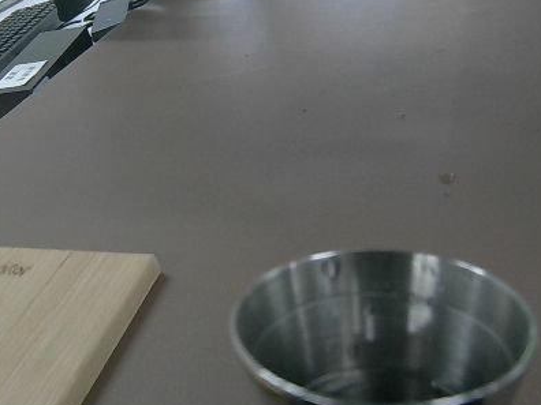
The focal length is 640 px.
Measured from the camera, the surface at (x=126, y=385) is 37.2 centimeters away.
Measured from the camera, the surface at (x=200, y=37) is 80.6 centimeters away.
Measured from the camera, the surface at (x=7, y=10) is 146.1 centimeters away.
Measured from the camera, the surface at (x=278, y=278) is 11.5 centimeters away.
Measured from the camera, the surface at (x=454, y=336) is 11.6 centimeters away.
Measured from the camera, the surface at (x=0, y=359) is 38.5 centimeters away.
